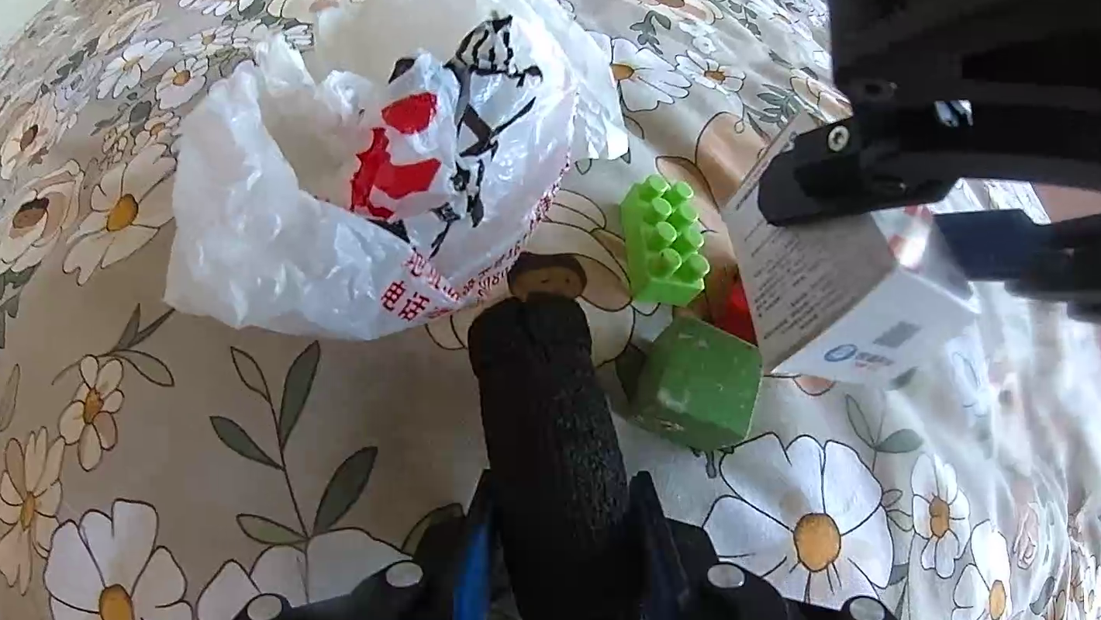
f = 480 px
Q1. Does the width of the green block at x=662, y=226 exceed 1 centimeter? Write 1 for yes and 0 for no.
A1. 1

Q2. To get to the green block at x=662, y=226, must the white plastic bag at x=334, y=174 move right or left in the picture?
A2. Right.

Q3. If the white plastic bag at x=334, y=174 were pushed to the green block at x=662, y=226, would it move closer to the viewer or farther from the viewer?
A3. Farther.

